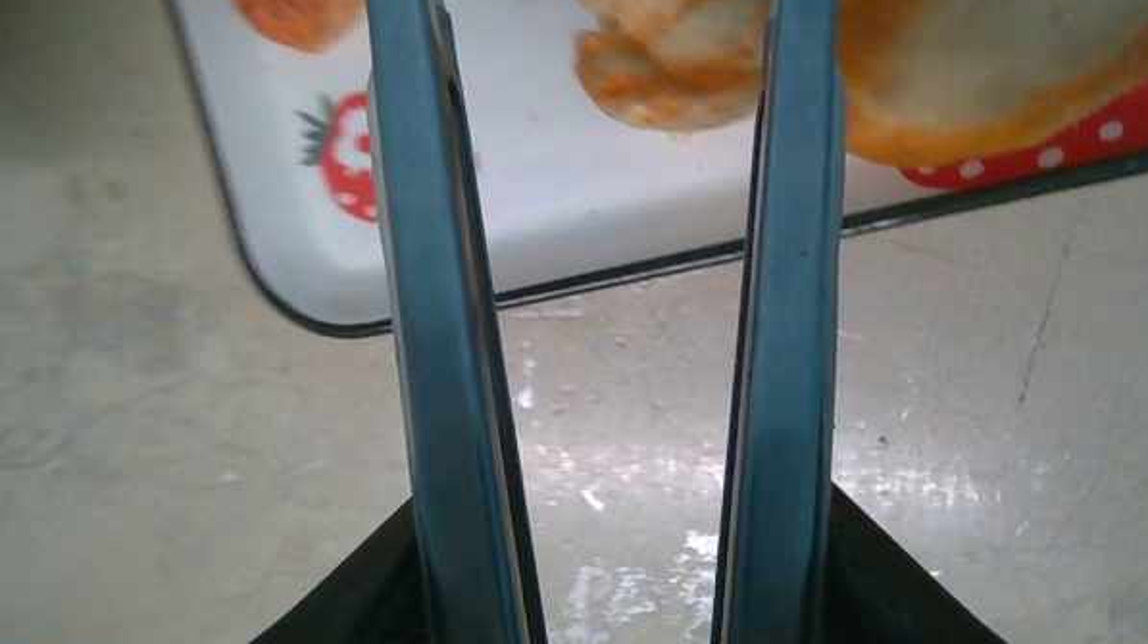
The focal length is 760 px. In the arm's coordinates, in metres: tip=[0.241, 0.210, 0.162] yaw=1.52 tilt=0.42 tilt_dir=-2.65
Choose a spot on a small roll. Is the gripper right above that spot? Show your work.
Small roll: at (664, 10)
Going straight down, the gripper lands at: (736, 292)
Offset right in the image: about -0.015 m
Offset up in the image: about 0.083 m
Image right, in the arm's axes = (cos(yaw), sin(yaw)) = (cos(1.52), sin(1.52)) = (0.051, 0.999)
Image up, in the arm's axes = (-sin(yaw), cos(yaw)) = (-0.999, 0.051)
Move = offset right * image right + offset up * image up = -0.015 * (0.051, 0.999) + 0.083 * (-0.999, 0.051) = (-0.084, -0.011) m
Goal = tip + move = (0.241, 0.210) + (-0.084, -0.011) = (0.157, 0.199) m
Distance to move = sqrt((-0.084)^2 + (-0.011)^2) = 0.085 m
Lined up (within 0.02 m)? 0.085 >= 0.02, so no
